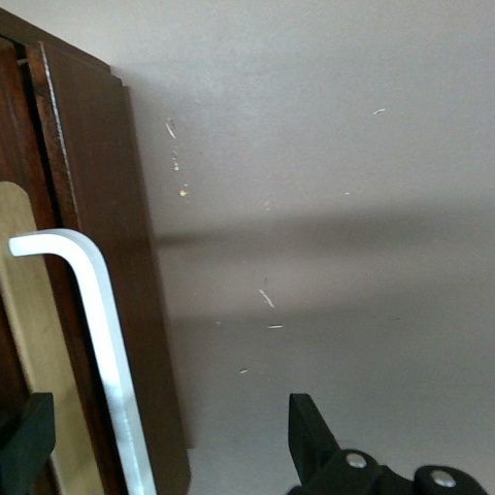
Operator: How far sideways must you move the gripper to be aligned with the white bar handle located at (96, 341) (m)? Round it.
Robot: 0.03 m to the left.
